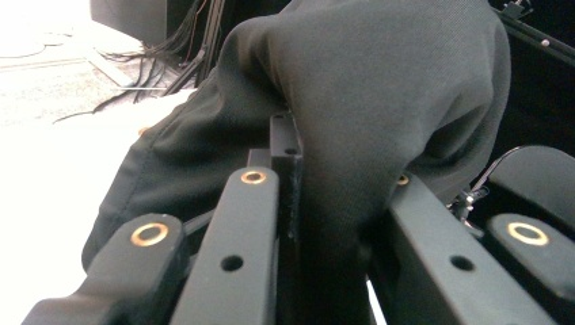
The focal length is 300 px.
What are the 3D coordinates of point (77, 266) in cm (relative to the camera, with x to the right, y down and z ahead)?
(-21.2, 10.5, 29.5)

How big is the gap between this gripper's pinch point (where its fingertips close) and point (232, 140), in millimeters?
33

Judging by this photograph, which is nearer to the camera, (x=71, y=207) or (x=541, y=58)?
(x=71, y=207)

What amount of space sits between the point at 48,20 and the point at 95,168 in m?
1.98

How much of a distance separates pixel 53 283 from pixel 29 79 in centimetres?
156.8

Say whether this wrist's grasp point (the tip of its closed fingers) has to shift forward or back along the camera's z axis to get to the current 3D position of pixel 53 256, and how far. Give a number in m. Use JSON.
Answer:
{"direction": "forward", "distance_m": 0.185}

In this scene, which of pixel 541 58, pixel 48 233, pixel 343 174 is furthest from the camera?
pixel 541 58

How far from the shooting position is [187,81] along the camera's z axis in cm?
170.9

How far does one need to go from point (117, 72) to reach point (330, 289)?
193.2 centimetres

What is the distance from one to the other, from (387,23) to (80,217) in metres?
0.38

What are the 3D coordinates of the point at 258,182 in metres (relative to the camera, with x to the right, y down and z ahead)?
(-0.008, 0.005, 0.078)

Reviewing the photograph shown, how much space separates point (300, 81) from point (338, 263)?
5.2 centimetres

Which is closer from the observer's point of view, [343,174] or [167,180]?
[343,174]

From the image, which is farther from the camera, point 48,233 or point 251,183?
point 48,233

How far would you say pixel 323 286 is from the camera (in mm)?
82

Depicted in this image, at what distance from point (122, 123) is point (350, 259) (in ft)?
1.59

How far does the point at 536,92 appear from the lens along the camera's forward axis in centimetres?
101.6

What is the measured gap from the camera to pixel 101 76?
159.8cm

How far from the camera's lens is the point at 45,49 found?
62.33 inches

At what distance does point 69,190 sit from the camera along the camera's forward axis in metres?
0.35

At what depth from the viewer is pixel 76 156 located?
1.270 feet

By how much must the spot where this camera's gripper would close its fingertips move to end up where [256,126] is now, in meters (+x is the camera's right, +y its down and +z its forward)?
(-0.017, -0.010, 0.011)

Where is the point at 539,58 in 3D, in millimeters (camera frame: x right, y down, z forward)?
(818, -339, 951)

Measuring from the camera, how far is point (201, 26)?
5.616ft

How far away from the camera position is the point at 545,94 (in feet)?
3.31

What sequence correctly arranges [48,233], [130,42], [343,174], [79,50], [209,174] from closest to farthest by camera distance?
[343,174] → [209,174] → [48,233] → [79,50] → [130,42]

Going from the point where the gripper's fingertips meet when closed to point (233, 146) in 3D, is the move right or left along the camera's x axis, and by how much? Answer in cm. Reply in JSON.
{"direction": "left", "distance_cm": 2.7}
